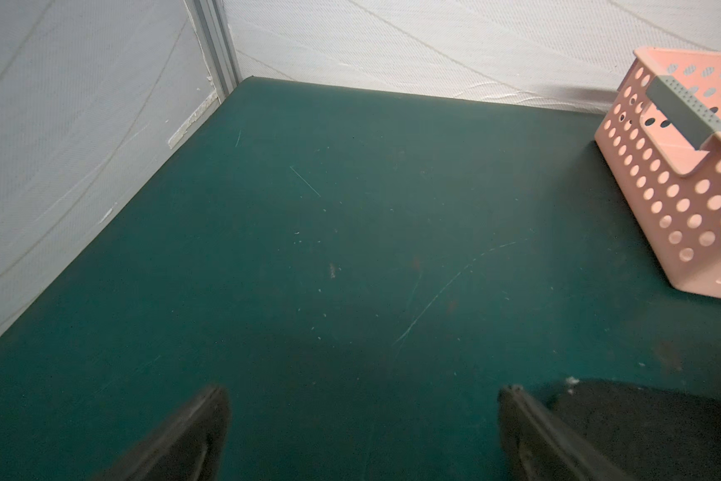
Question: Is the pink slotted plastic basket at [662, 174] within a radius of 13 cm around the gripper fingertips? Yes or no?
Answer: no

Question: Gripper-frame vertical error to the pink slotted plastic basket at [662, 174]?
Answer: 3.6 cm up

